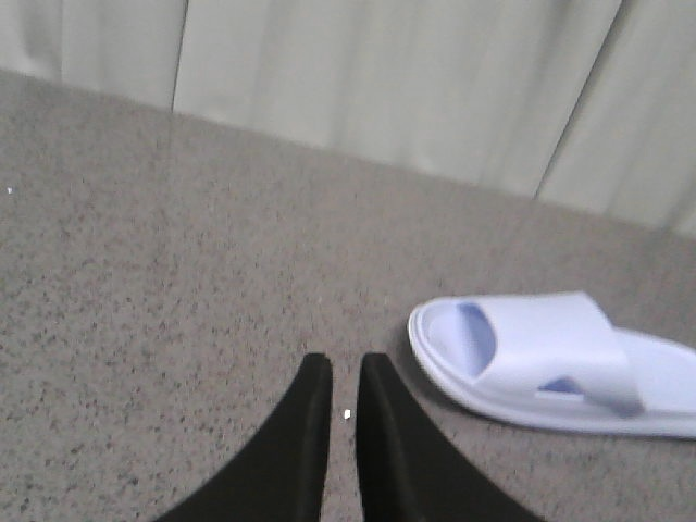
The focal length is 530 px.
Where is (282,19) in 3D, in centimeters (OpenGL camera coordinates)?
(-6.8, 22.4, -54.9)

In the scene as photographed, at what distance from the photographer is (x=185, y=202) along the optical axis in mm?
440

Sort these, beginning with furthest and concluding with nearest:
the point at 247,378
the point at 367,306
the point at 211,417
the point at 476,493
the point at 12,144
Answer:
the point at 12,144 → the point at 367,306 → the point at 247,378 → the point at 211,417 → the point at 476,493

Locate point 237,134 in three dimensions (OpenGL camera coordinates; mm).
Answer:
(-121, 114, -583)

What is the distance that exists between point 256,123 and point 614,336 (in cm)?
42.5

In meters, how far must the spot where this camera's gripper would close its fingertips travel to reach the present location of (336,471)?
0.18

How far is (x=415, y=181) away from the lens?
60.4cm

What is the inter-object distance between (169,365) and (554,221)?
0.46 m

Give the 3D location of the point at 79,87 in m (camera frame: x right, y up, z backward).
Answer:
(-0.286, 0.162, -0.576)

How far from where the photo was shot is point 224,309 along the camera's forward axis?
0.35m

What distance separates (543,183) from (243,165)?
0.36m

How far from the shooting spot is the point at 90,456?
0.809ft

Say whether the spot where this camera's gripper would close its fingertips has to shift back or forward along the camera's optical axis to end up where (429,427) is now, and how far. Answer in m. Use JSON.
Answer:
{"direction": "back", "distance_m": 0.032}

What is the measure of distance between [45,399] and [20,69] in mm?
454

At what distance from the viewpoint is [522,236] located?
0.56 meters

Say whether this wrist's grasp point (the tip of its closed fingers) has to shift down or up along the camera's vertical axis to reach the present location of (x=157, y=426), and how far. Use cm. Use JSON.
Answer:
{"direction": "down", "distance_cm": 6.0}

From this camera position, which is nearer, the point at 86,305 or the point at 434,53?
the point at 86,305

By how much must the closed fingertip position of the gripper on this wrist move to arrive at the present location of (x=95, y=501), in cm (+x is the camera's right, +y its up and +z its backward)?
(-10.8, -7.9, -11.4)

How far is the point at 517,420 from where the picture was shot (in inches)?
12.56

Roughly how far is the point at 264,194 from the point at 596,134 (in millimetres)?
384

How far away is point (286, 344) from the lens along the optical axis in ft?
1.10

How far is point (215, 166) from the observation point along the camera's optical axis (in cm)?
50.6

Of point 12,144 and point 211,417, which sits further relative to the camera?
point 12,144

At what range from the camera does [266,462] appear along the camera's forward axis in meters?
0.07

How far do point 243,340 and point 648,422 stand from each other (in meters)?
0.26

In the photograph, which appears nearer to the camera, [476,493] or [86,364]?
[476,493]

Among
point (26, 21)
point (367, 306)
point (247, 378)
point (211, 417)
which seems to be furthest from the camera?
point (26, 21)
